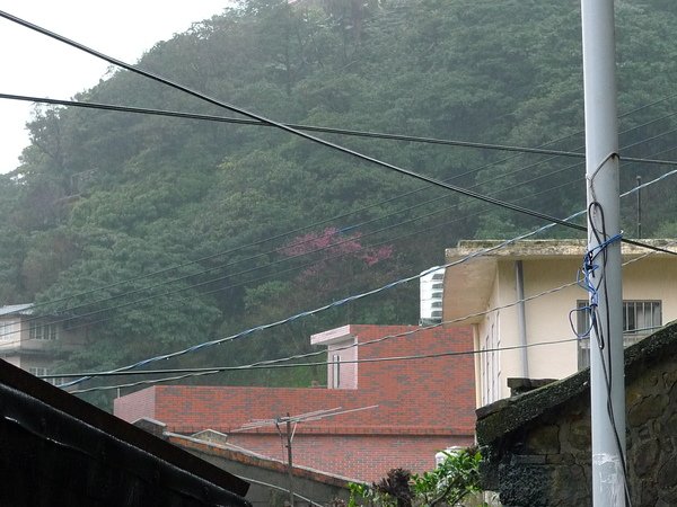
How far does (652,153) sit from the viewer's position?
49594 millimetres

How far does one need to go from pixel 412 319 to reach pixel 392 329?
17802 millimetres

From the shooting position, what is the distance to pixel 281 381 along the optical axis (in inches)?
2306

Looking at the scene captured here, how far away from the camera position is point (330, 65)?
232 feet

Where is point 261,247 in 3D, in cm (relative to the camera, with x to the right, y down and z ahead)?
(-352, -28, 5953)

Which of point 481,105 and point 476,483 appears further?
point 481,105

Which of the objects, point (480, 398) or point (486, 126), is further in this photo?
point (486, 126)

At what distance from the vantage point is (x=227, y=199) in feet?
195

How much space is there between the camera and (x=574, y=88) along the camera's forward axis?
53.1 meters

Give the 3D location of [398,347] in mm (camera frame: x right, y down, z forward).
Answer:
(1883, 2939, 40750)

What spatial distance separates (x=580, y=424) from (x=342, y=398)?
32510 millimetres

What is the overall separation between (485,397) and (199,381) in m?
39.7

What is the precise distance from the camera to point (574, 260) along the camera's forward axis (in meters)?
16.8

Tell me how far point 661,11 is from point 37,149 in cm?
3521

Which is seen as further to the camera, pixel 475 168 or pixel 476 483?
pixel 475 168

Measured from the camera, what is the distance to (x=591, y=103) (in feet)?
20.9

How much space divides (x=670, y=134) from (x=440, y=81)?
1433cm

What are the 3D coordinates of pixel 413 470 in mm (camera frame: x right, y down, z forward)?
(1965, 5689, 34219)

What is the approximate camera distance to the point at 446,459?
13883 millimetres

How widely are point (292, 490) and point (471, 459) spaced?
316 inches

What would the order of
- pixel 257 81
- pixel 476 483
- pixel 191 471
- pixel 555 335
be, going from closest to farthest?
pixel 191 471 → pixel 476 483 → pixel 555 335 → pixel 257 81

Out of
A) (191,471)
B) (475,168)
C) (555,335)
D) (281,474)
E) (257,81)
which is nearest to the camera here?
(191,471)

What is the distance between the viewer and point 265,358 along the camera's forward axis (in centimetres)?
5925
